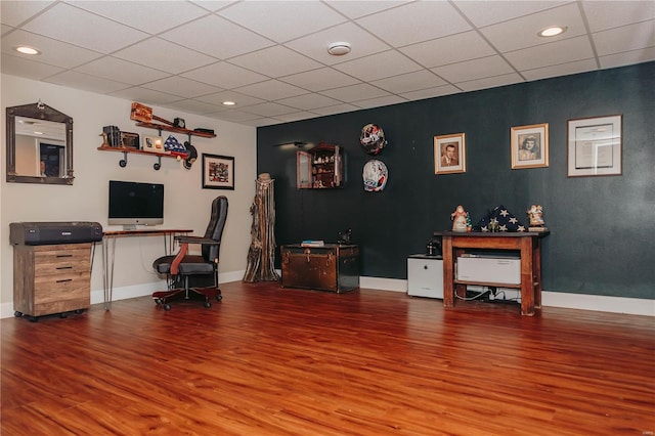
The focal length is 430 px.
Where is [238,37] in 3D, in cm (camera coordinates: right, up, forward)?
(-75, 153, 367)

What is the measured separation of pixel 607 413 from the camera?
7.16ft

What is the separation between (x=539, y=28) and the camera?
140 inches

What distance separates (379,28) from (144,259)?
170 inches

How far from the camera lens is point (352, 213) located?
647cm

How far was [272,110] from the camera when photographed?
630 centimetres

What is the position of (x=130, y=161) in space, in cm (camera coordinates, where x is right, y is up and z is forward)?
(-261, 75, 574)

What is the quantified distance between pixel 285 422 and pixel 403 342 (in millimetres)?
1613

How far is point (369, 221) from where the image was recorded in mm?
6297

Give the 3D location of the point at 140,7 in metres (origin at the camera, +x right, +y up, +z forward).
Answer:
(-1.35, 1.52, 3.14)

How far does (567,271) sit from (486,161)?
1569 millimetres

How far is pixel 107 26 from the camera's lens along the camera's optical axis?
11.3 feet

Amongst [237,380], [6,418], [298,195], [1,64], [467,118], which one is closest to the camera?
[6,418]

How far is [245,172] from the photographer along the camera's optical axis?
24.2ft

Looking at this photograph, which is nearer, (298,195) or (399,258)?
(399,258)

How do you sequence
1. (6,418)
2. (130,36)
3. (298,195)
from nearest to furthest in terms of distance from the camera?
(6,418)
(130,36)
(298,195)

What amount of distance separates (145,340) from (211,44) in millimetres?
2616

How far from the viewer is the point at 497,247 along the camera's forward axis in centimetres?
462

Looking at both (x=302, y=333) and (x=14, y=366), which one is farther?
(x=302, y=333)

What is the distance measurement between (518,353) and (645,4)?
2.72 m

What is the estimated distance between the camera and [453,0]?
3.10 m

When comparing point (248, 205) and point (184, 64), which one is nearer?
point (184, 64)

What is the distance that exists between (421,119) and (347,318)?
2971 mm
